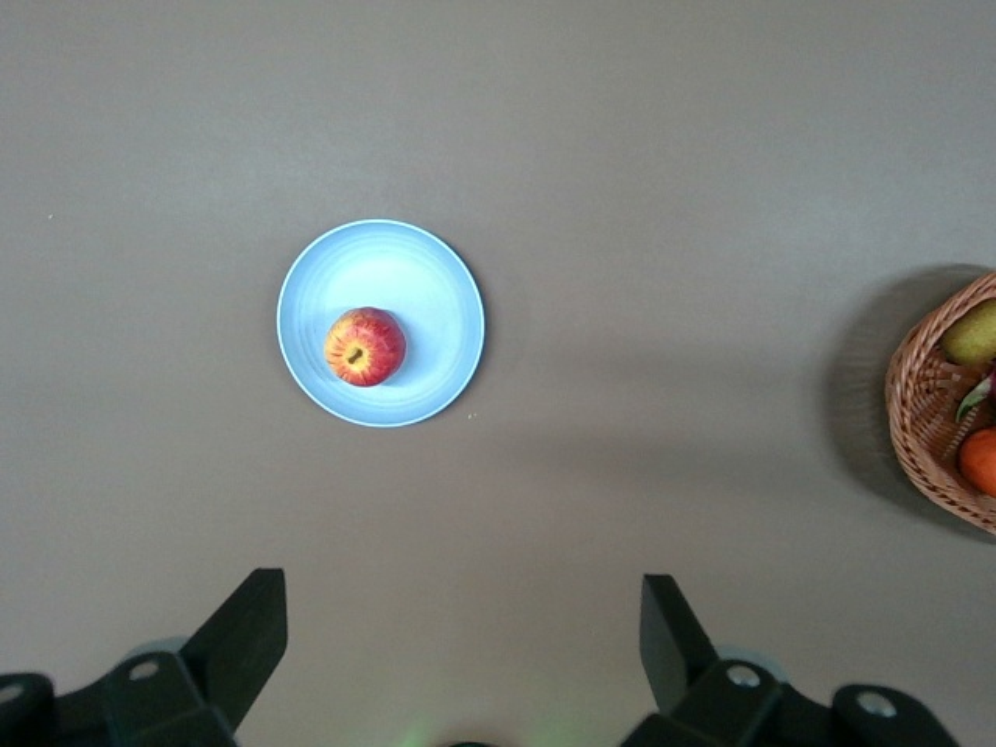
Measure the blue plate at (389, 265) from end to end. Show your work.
Real span ≈ 19.9 cm
Opposite edges: (277, 323), (483, 323)
Span in the image = 483 − 277 = 206 px
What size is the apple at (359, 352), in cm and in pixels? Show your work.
Real span ≈ 7.2 cm
Opposite edges: (336, 375), (393, 319)
Span in the image = √((393 − 336)² + (375 − 319)²) = 80 px
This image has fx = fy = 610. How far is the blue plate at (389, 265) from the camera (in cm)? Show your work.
Distance = focal length × real span ÷ span in the image = 610 × 19.9 ÷ 206 = 58.9 cm
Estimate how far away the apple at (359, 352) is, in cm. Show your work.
Distance = focal length × real span ÷ span in the image = 610 × 7.2 ÷ 80 = 54.9 cm
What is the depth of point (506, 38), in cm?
55.2
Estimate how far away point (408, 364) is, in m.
0.598
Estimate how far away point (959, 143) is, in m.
0.563
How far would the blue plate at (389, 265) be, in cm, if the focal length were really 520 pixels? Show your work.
Distance = focal length × real span ÷ span in the image = 520 × 19.9 ÷ 206 = 50.2 cm
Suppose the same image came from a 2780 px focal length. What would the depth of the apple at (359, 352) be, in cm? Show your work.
Distance = focal length × real span ÷ span in the image = 2780 × 7.2 ÷ 80 = 250.2 cm
